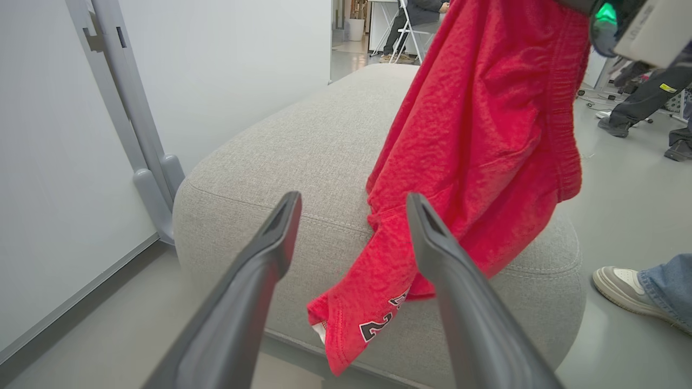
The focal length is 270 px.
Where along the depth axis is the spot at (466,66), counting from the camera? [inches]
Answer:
7.5 in
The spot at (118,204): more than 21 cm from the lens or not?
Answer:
Yes
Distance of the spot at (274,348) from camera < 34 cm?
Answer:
No
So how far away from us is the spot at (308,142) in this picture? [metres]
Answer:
0.402 m
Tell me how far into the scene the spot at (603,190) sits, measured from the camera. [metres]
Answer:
1.038 m
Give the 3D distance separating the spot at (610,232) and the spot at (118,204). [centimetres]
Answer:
134.7 cm
